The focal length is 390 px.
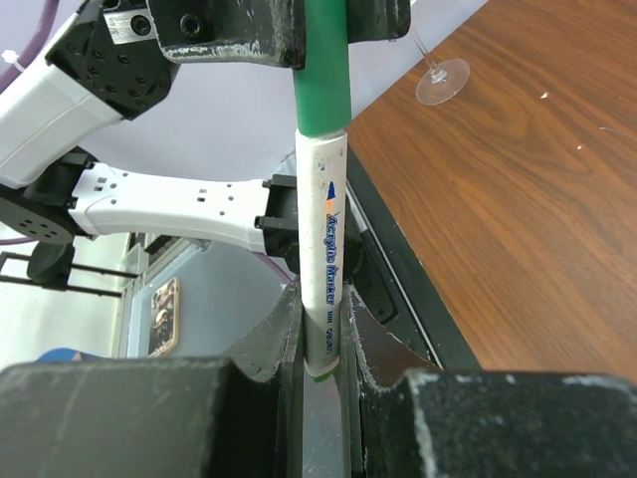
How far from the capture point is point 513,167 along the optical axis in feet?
1.373

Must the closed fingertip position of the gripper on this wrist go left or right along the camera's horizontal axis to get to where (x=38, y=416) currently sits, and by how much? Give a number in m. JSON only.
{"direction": "left", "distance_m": 0.022}

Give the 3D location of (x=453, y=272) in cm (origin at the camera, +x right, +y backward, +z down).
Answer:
(13.2, -40.8, 2.8)

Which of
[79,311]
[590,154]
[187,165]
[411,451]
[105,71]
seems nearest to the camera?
[411,451]

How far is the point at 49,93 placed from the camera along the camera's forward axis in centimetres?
25.2

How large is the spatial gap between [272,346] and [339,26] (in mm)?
67

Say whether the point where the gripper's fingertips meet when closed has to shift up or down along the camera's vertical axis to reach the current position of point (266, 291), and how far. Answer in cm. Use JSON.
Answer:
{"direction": "down", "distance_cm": 5.0}

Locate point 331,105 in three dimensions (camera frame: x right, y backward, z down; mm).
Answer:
(1, -85, -31)

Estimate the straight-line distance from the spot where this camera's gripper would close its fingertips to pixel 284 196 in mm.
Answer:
261

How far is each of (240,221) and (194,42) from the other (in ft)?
0.915

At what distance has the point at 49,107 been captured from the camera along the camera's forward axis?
264 millimetres

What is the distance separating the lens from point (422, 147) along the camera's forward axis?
51.7 centimetres

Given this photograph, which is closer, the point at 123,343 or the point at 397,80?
the point at 397,80

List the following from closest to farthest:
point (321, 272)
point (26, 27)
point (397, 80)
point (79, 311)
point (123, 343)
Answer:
1. point (321, 272)
2. point (26, 27)
3. point (397, 80)
4. point (123, 343)
5. point (79, 311)

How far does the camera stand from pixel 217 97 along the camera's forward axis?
0.602 m

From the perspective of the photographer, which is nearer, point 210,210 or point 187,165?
point 210,210

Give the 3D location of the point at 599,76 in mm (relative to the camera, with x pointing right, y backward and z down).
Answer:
(284, -402, -176)

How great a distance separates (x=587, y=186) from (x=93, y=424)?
0.426 meters

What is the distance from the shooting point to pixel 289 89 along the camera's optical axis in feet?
2.051

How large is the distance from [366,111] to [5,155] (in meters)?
0.477

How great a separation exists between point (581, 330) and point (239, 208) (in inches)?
12.58

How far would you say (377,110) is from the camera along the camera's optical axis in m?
0.615

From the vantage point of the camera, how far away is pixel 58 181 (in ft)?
1.251

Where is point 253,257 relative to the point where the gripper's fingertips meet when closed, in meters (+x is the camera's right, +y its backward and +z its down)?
(-0.117, -0.488, 0.002)

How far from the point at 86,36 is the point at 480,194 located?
376 millimetres

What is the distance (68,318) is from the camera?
213.6 cm

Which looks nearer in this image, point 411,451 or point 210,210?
point 411,451
